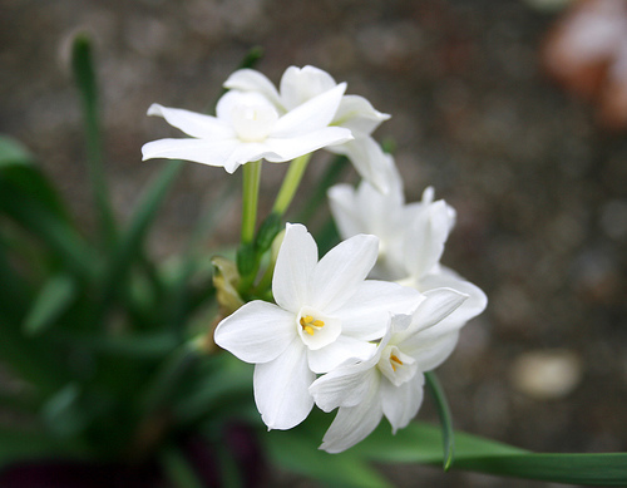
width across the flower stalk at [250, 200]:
0.3 cm
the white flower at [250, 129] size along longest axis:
3.6 cm
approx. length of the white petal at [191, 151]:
1.5 cm
